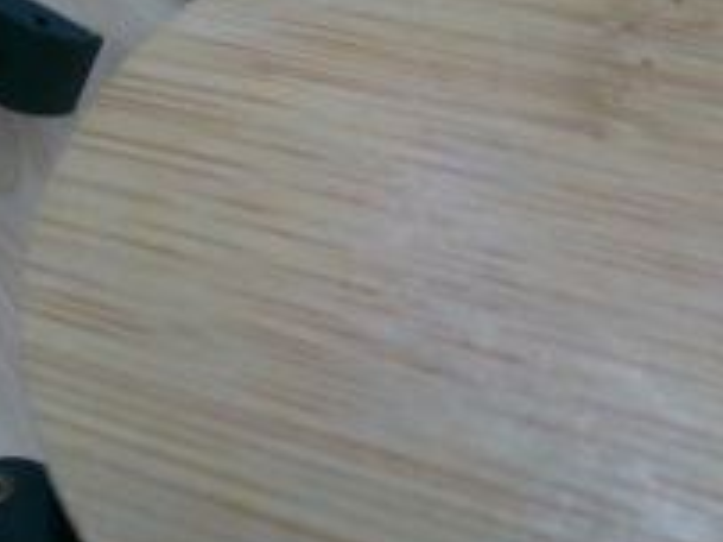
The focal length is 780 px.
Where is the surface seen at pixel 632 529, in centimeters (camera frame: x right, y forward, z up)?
(1.9, 5.2, -1.8)

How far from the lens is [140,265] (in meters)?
0.070

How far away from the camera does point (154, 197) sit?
0.074m

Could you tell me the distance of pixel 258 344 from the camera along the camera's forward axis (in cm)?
6.4

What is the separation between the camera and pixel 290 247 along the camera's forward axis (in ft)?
0.225

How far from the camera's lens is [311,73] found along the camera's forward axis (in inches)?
3.13

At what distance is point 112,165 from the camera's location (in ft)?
0.252

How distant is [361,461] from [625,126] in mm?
39

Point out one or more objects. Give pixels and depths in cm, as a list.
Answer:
- lid (628, 294): 6.1 cm

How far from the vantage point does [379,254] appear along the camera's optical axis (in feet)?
0.218

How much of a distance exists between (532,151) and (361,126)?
0.054 ft

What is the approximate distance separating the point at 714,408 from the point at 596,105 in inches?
1.22

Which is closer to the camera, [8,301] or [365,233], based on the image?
[365,233]

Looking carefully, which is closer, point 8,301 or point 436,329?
point 436,329

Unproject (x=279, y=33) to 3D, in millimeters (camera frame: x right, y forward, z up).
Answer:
(-8, 83, 25)

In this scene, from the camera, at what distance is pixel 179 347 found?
6.5 centimetres
